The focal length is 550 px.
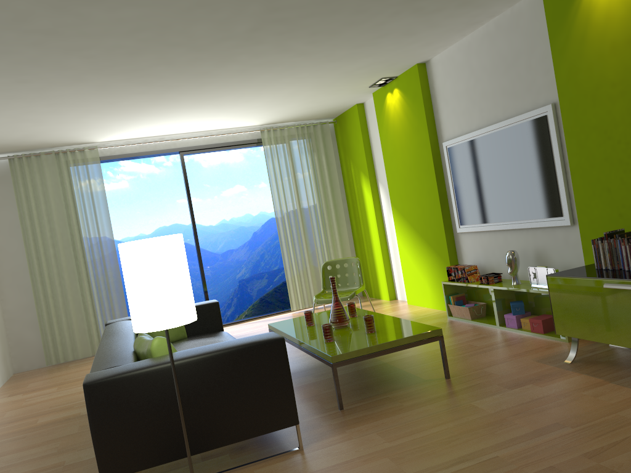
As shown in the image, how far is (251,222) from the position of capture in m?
13.7

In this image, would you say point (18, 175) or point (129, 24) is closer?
point (129, 24)

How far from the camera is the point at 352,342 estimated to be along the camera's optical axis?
3712mm

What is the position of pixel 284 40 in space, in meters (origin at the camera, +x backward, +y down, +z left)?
(-4.27, -1.53, 0.24)

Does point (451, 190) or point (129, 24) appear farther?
point (451, 190)

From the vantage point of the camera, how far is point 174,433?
270cm

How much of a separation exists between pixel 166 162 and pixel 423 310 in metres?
8.95

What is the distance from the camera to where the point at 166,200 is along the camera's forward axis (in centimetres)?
1323

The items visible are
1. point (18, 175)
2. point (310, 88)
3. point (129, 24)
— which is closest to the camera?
point (129, 24)

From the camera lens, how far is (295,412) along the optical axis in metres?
2.90

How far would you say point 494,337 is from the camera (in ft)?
14.9

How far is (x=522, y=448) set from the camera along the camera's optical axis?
2.53m

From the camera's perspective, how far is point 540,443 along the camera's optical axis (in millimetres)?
2547

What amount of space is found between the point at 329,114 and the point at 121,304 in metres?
3.74

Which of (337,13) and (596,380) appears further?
(337,13)

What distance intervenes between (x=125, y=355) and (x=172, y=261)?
104cm

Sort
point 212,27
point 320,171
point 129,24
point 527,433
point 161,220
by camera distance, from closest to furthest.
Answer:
point 527,433, point 129,24, point 212,27, point 320,171, point 161,220

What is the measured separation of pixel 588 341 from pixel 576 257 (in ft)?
2.12

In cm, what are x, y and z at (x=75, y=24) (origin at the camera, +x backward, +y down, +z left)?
(-336, -130, 147)

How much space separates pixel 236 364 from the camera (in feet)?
9.20

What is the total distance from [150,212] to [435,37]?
9716 millimetres

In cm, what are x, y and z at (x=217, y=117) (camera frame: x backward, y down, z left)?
(-660, -143, 119)

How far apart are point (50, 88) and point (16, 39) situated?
1.08m
